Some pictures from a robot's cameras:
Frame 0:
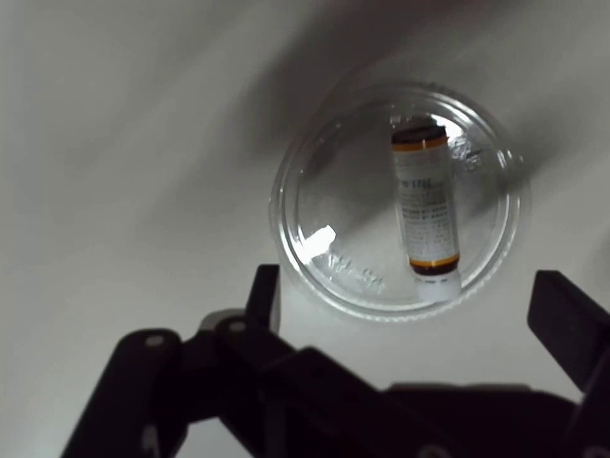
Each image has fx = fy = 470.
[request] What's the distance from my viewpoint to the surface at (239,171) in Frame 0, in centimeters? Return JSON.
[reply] {"result_cm": 23.2}
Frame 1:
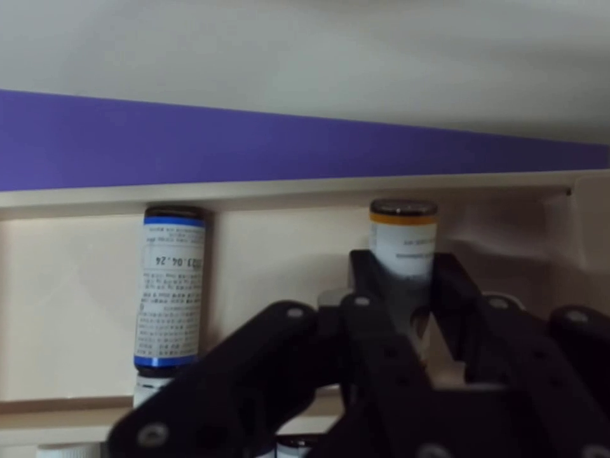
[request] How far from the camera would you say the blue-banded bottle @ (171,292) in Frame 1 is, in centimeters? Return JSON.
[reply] {"result_cm": 17.7}
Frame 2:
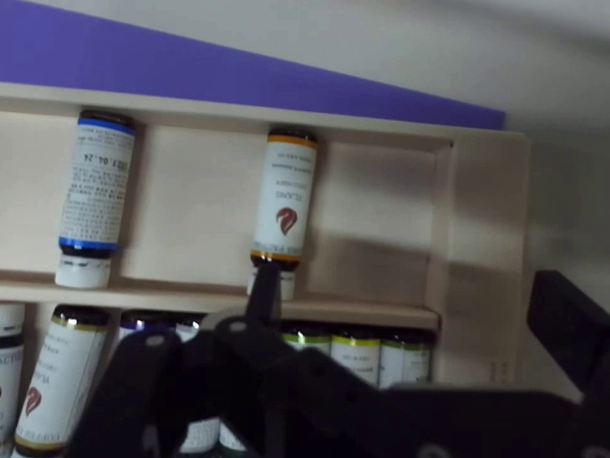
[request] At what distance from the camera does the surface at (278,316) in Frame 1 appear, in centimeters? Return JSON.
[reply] {"result_cm": 11.9}
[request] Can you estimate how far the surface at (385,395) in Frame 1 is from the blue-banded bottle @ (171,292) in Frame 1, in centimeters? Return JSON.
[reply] {"result_cm": 11.4}
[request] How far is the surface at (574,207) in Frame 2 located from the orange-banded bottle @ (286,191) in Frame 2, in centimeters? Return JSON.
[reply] {"result_cm": 15.7}
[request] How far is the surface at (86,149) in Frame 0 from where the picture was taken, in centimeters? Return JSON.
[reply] {"result_cm": 23.6}
